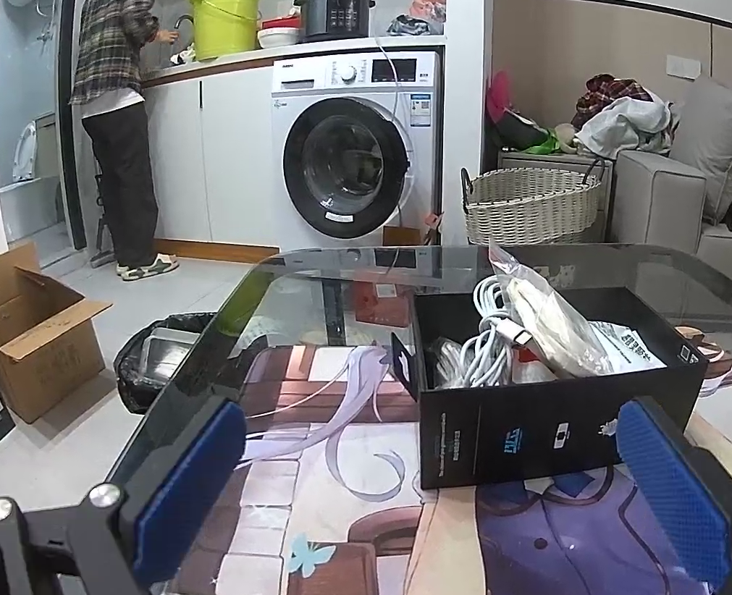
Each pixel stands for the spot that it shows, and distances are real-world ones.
Question: What is the Euclidean distance between the spot at pixel (337, 147) and the spot at pixel (297, 245)? Reply in plain English.
Answer: approx 38.7 cm

Question: Is the spot at pixel (337, 147) more than 120 cm from where the picture was taken? (Y/N)
Answer: Y

Question: What's the depth to the spot at pixel (719, 354)? Reply in plain English.
Answer: The spot at pixel (719, 354) sits about 31.6 cm away.

Question: What is the distance between the spot at pixel (704, 224) and the spot at pixel (719, 354), measured point to point? Reply in plain English.
Answer: I get 101.5 cm.

Question: depth from camera for the spot at pixel (704, 224)
Reply in plain English.
Answer: Its depth is about 103.0 cm.

Question: From the camera's point of view, is the spot at pixel (467, 301) or the spot at pixel (548, 103) farther away? Reply in plain English.
Answer: It would be the spot at pixel (548, 103).

Question: Who's farther from the camera here, the spot at pixel (421, 512) or the spot at pixel (297, 245)? Reply in plain English.
Answer: Looks like the spot at pixel (297, 245).

